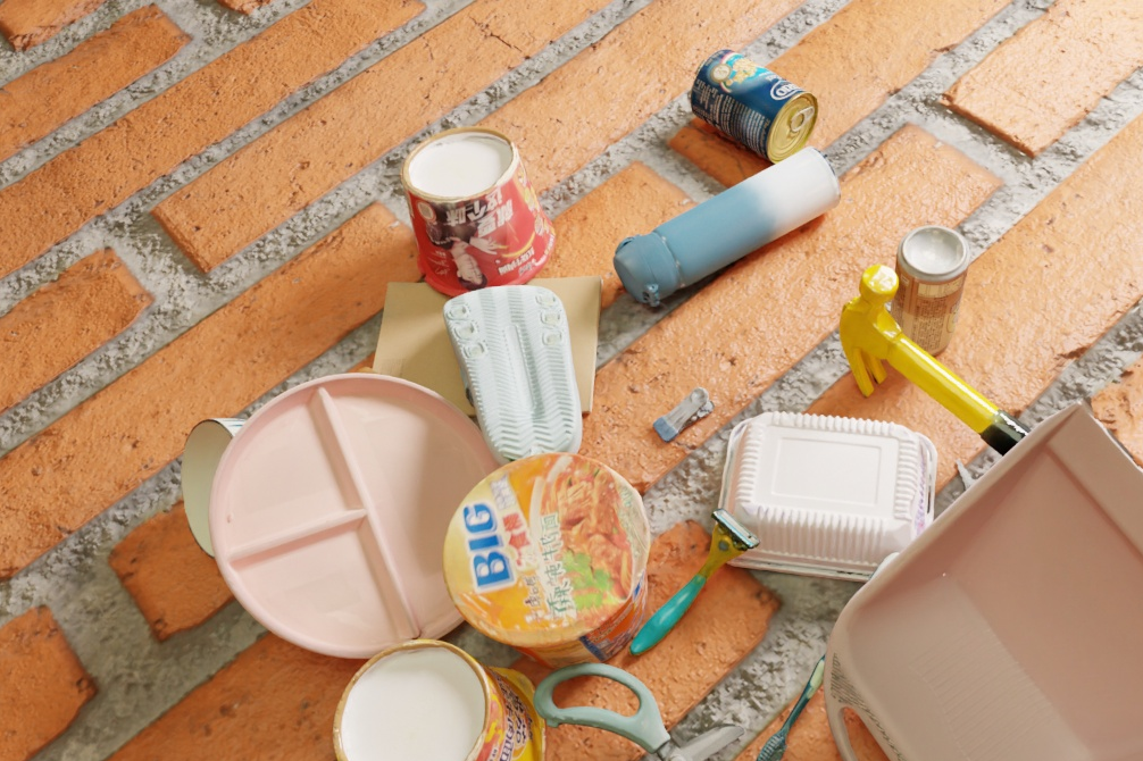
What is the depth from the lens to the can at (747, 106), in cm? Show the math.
Opposite edges: (697, 73), (808, 137)
Actual size across the line of sight ≈ 12.9 cm
Size in the image = sqrt((808 - 697)^2 + (137 - 73)^2) = 128 px
Focal length ≈ 1040 px
Depth = focal length * actual size / size in the image = 1040 * 12.9 / 128 = 104.8 cm
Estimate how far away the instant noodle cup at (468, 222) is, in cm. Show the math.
Opposite edges: (461, 128), (494, 286)
Actual size across the line of sight ≈ 15.2 cm
Size in the image = sqrt((494 - 461)^2 + (286 - 128)^2) = 161 px
Depth = focal length * actual size / size in the image = 1040 * 15.2 / 161 = 98.2 cm
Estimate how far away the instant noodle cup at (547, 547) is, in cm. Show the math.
Opposite edges: (549, 453), (549, 667)
Actual size across the line of sight ≈ 16.2 cm
Size in the image = 667 - 453 = 214 px
Depth = focal length * actual size / size in the image = 1040 * 16.2 / 214 = 78.7 cm
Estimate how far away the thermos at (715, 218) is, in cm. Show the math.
Opposite edges: (622, 284), (833, 169)
Actual size across the line of sight ≈ 22.5 cm
Size in the image = sqrt((833 - 622)^2 + (284 - 169)^2) = 240 px
Depth = focal length * actual size / size in the image = 1040 * 22.5 / 240 = 97.5 cm
